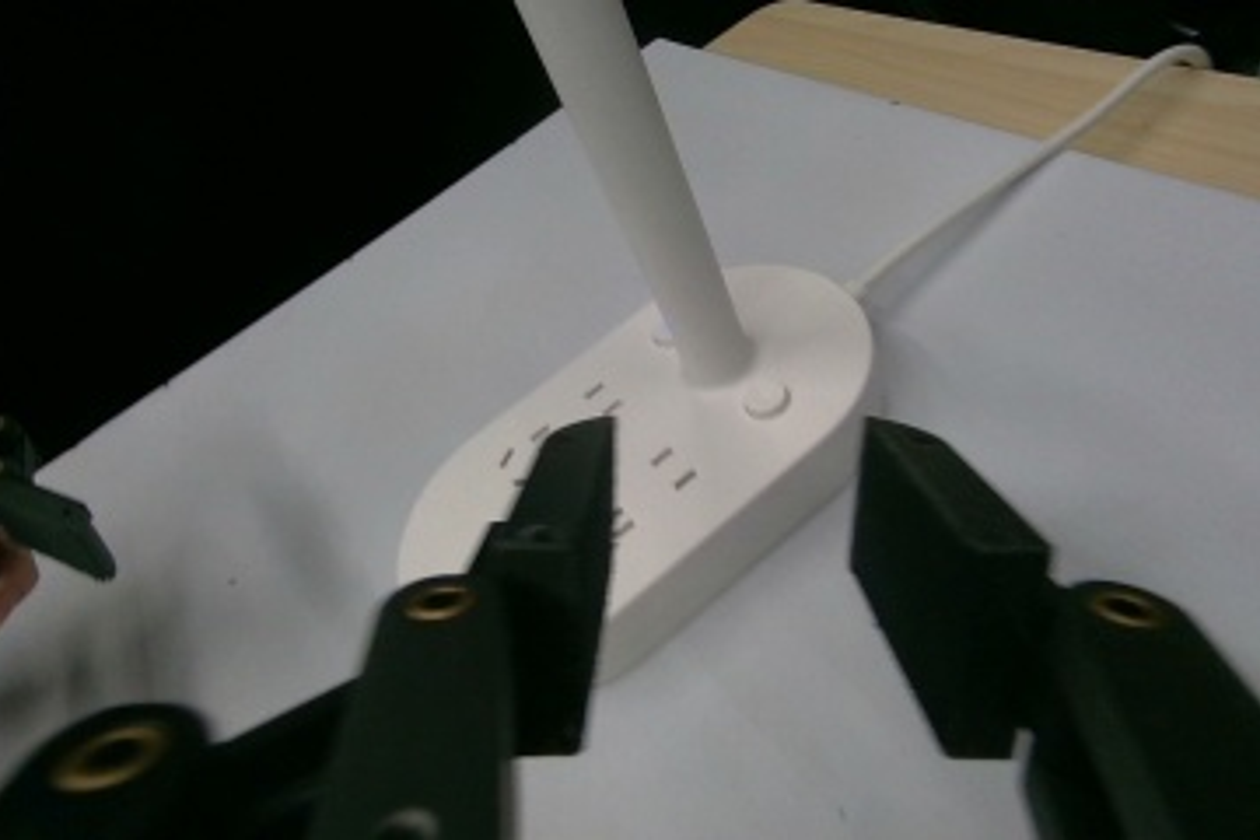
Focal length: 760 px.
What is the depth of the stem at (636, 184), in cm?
19.9
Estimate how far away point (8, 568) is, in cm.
26.9
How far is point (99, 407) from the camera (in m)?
0.482
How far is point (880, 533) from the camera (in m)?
0.094
